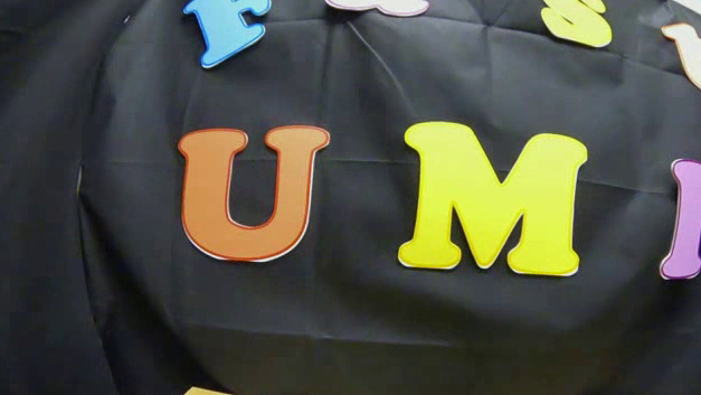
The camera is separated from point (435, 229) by 434 millimetres.
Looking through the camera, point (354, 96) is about 436 millimetres away.
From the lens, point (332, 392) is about 454 millimetres away.
